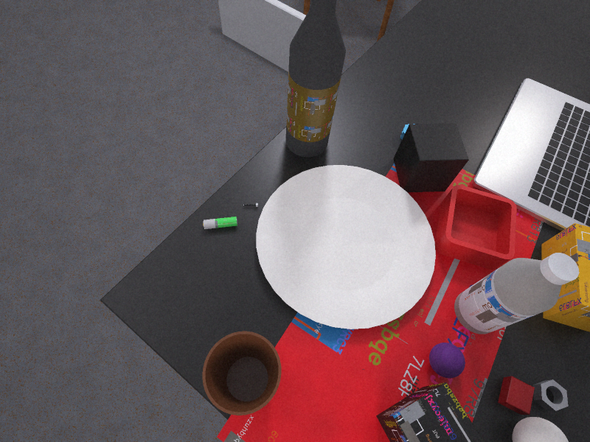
| distance camera to the bottle seen at (514, 292) | 40 centimetres |
| distance camera to the nut seen at (556, 392) | 47 centimetres |
| distance camera to the point at (133, 415) | 104 centimetres |
| distance camera to the point at (411, 365) | 49 centimetres |
